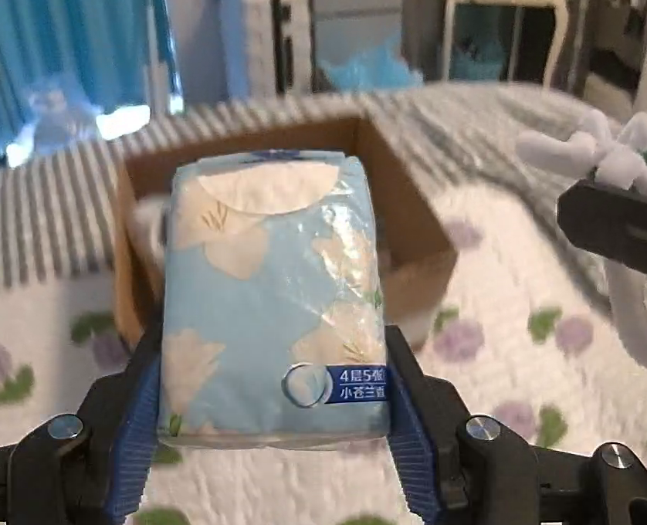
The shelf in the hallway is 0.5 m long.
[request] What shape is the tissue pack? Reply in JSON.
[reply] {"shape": "rectangular"}
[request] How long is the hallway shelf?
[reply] The hallway shelf is 0.5 m long.
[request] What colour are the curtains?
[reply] The curtains are blue.
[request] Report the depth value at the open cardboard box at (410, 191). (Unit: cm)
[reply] 35.1
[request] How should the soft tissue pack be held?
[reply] Gently, without crushing it.
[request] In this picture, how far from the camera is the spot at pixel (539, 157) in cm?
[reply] 13.0
